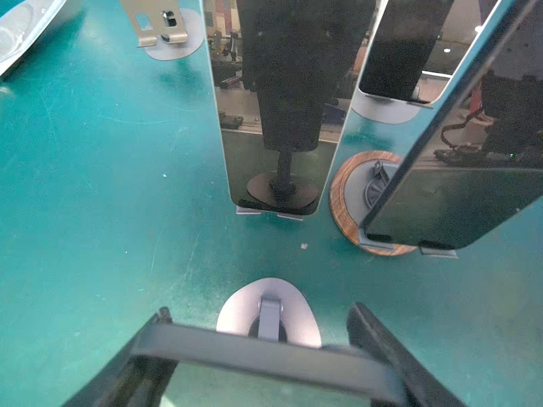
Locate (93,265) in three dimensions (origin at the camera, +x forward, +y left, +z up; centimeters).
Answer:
(21.1, 17.0, -5.4)

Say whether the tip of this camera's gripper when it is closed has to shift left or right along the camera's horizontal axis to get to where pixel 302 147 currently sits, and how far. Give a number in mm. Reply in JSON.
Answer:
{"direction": "right", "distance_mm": 26}

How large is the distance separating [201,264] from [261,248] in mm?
57

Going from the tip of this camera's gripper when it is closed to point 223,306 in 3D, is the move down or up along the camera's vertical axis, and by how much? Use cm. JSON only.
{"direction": "down", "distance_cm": 4.0}

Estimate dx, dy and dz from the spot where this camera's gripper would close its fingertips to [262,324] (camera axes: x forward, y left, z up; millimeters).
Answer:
(85, 0, -43)

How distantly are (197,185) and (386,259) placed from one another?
189 mm

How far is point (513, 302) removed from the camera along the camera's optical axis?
0.672 feet

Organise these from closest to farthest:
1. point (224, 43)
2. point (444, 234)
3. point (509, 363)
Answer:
point (224, 43) → point (444, 234) → point (509, 363)

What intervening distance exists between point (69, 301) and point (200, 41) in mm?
304

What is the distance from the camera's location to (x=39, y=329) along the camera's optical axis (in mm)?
198

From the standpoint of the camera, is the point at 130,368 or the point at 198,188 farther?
the point at 198,188

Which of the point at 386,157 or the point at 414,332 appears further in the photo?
the point at 386,157

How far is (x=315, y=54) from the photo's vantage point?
9.7 centimetres

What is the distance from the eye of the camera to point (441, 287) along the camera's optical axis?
208 millimetres

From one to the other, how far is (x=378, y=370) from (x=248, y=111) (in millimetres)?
111

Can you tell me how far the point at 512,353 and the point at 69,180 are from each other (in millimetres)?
423

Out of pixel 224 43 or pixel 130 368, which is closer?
pixel 130 368

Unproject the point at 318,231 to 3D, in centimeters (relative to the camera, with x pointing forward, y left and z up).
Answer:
(21.9, -4.3, -2.3)

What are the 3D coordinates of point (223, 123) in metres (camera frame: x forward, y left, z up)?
(0.128, 0.028, 0.044)

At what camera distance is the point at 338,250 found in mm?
215

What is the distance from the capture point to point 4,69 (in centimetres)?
25.0

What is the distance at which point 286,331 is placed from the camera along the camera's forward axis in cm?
19.8

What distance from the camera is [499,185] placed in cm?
12.4

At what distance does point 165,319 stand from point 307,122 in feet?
0.357

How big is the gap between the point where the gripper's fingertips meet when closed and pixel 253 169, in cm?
8.7

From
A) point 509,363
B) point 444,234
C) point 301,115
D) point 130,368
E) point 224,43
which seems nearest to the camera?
point 130,368

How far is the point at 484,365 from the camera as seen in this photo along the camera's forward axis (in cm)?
19.4
